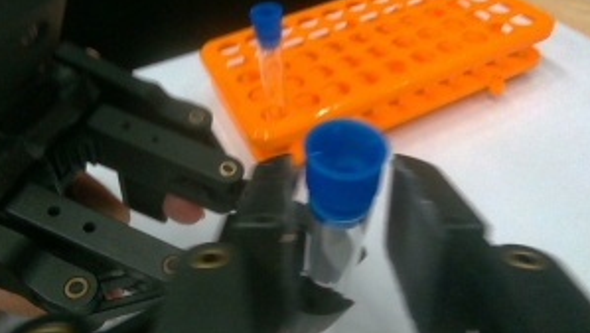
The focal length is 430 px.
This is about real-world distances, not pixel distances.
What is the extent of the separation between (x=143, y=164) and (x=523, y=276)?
0.378 ft

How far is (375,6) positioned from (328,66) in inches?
3.51

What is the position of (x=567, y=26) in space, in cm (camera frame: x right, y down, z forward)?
(24.7, -12.7, 38.4)

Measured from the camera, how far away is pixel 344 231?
116 millimetres

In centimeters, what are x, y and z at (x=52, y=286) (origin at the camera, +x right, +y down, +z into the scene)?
(-5.6, 2.8, 9.9)

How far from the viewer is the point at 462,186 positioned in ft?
0.91

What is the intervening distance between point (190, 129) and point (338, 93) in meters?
0.16

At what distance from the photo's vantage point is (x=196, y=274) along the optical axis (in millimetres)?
66

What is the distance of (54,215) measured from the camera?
0.12 meters

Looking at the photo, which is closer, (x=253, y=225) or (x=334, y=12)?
(x=253, y=225)

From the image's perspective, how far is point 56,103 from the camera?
132 millimetres

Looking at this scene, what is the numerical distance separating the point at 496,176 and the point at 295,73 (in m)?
0.15

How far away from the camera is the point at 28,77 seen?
133 mm

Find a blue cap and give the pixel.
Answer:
(340,194)

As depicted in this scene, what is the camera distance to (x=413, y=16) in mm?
331

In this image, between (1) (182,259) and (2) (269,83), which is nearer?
(1) (182,259)

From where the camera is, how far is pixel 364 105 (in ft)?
0.90

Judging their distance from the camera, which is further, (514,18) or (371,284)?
(514,18)
